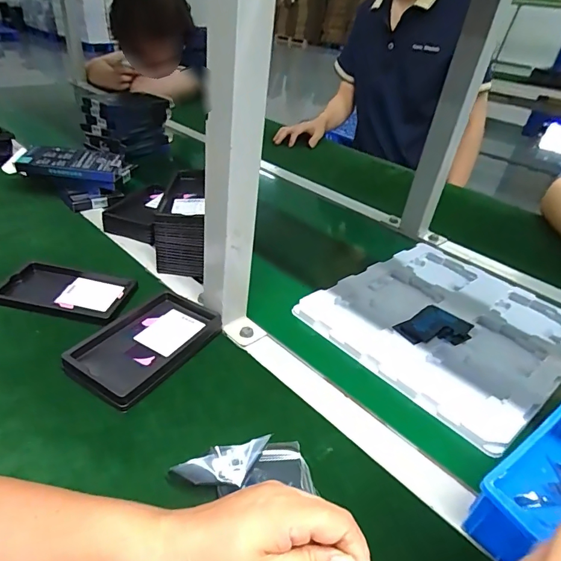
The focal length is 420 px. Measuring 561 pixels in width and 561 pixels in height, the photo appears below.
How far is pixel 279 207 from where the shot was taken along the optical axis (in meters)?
0.978

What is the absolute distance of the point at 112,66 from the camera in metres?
1.530

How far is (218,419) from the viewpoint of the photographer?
393mm

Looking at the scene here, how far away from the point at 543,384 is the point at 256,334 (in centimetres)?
33.0

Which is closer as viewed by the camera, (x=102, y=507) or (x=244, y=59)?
(x=102, y=507)

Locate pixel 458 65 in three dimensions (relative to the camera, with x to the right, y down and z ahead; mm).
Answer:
(259, -312, 674)

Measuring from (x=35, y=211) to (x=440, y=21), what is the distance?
1.127 metres

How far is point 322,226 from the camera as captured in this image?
3.461 feet

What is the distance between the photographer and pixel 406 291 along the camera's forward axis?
64.3 cm

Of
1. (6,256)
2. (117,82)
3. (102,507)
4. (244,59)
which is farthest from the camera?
(117,82)

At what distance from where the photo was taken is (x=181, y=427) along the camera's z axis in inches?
14.97

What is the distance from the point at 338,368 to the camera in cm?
52.8

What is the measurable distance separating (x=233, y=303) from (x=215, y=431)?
17.0cm

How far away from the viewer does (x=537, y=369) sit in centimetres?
51.4

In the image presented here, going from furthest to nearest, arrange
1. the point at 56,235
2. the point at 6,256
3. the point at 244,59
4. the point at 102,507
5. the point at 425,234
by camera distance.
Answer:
the point at 425,234 → the point at 56,235 → the point at 6,256 → the point at 244,59 → the point at 102,507

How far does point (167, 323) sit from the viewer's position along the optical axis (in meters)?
0.494

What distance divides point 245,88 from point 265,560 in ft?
1.180

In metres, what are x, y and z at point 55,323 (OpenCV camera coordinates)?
(-0.271, 0.052, 0.481)

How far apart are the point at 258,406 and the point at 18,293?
0.346 meters

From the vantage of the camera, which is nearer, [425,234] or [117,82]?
[425,234]

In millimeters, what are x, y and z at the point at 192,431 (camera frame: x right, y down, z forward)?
(-83, 142, 377)

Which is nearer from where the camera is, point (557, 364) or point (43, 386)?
point (43, 386)

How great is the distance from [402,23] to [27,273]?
1.200 meters
